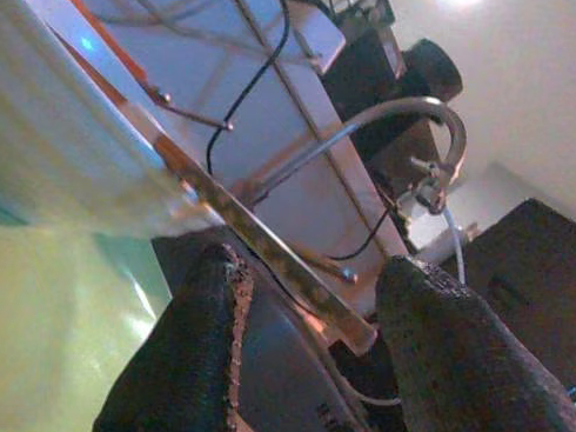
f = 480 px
As far as I can tell, point [211, 367] is 7 cm from the camera.
As far as I can tell, point [219, 317] is 8 cm from the camera.
As far as I can tell, point [92, 137] is 13 cm from the camera.
As far as I can tell, point [369, 64] is 78 cm from the camera.
As far as I can tell, point [202, 381] is 6 cm from the camera.
As far as I can tell, point [133, 306] is 23 cm from the camera.
